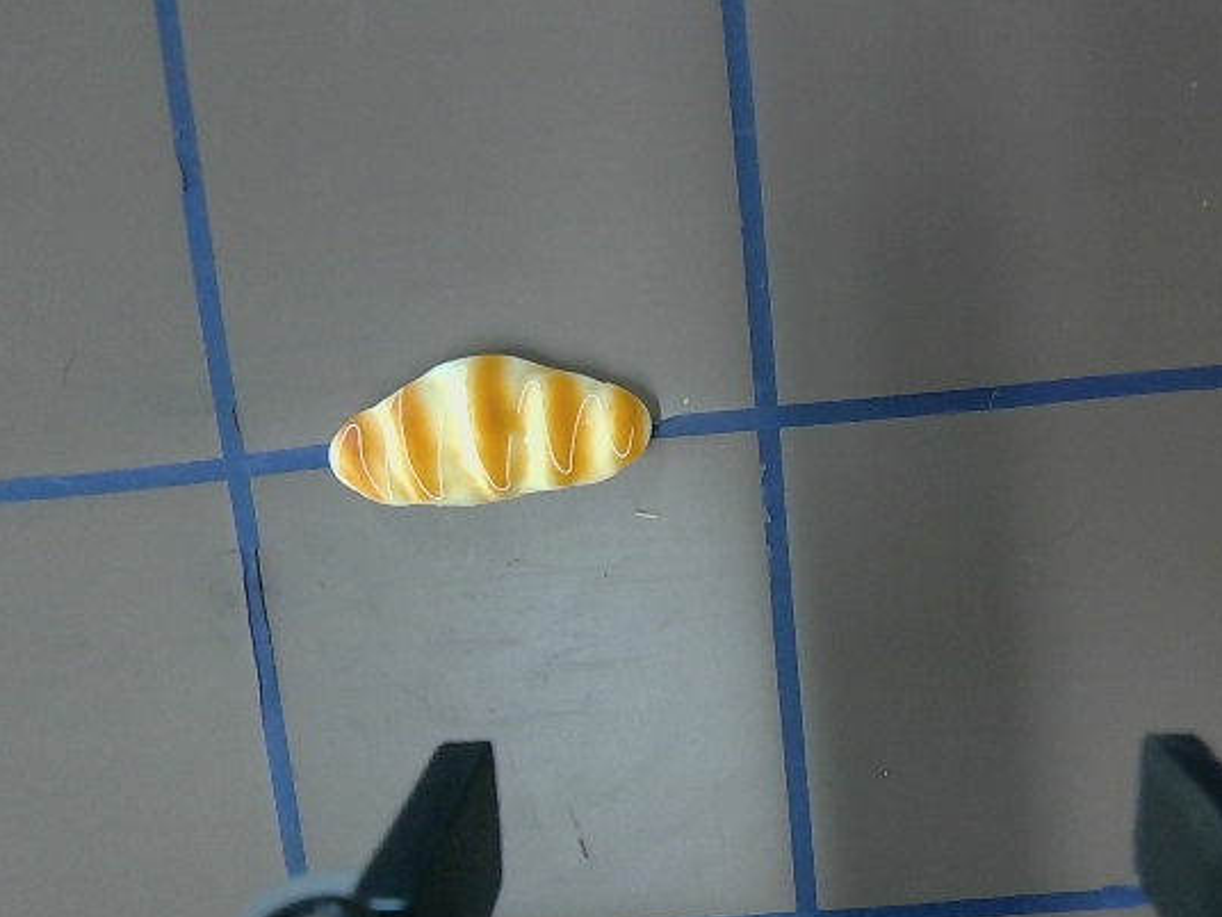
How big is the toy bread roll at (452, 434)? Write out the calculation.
Physical span ≈ 13.3 cm
Endpoints: (328, 458), (637, 399)
Span in the image = √((637 - 328)² + (458 - 399)²) = 315 px
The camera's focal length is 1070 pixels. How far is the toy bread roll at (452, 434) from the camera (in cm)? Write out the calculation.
Depth = focal length · physical span / span in the image = 1070 · 13.3 / 315 = 45.2 cm
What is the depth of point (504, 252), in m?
0.462
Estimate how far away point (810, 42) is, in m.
0.445
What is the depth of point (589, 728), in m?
0.496
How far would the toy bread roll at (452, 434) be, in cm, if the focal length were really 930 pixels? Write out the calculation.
Depth = focal length · physical span / span in the image = 930 · 13.3 / 315 = 39.3 cm
